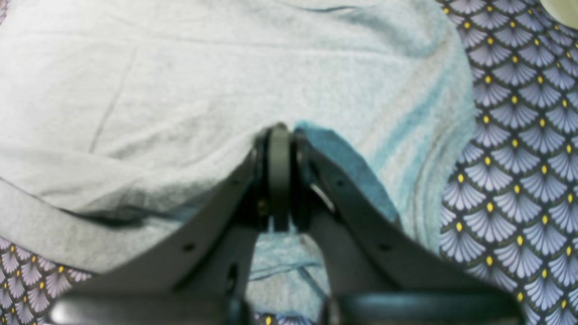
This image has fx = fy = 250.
T-shirt position in the image: <136, 90>
camera range to point <567, 36> (centimetres): 24
